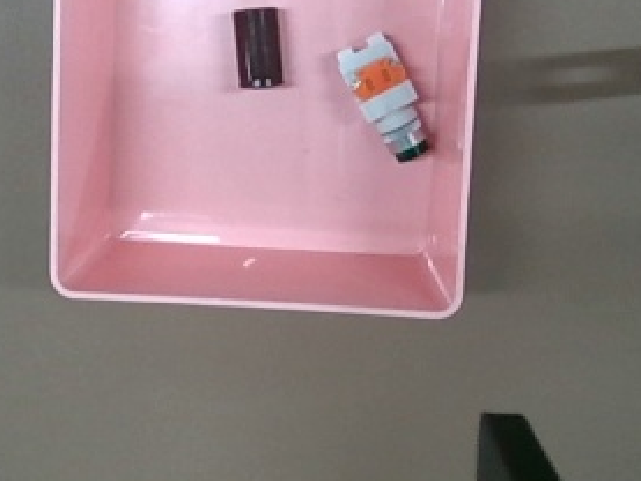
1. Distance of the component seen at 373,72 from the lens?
approximately 58.1 cm
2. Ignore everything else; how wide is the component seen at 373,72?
approximately 3.6 cm
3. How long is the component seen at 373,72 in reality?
approximately 7.7 cm
